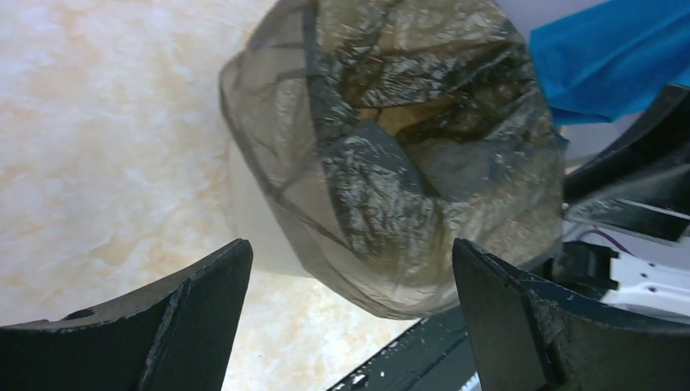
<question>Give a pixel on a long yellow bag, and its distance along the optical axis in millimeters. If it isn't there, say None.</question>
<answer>None</answer>
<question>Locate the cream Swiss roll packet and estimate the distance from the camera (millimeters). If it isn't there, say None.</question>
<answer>None</answer>
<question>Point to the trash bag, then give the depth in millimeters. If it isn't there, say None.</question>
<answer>(390, 147), 184 mm</answer>
